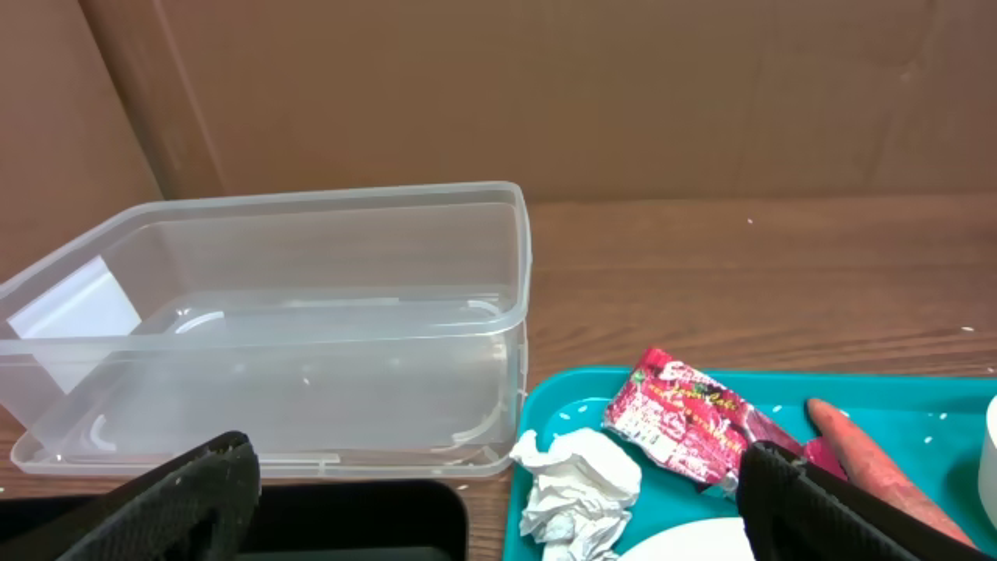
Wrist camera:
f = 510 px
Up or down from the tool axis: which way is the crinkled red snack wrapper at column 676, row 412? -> Shift down.
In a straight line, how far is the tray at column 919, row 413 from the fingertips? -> Close to 33cm.
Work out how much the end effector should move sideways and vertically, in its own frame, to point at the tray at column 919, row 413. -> In gripper coordinates, pointing the fingers straight at the tray at column 919, row 413 calls for a shift of 25cm to the right and 13cm down.
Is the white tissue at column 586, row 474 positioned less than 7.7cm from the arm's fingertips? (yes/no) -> No
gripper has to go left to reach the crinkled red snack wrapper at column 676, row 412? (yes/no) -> No
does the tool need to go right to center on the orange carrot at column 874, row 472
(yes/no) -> Yes
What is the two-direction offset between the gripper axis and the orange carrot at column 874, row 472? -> It's 19cm to the right and 12cm down.
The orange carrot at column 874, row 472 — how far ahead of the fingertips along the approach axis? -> Still 11cm.
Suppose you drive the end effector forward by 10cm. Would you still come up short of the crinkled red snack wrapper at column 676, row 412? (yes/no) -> Yes
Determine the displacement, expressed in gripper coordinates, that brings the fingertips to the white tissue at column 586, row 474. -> Move the gripper 4cm to the right, 12cm down and 11cm forward.
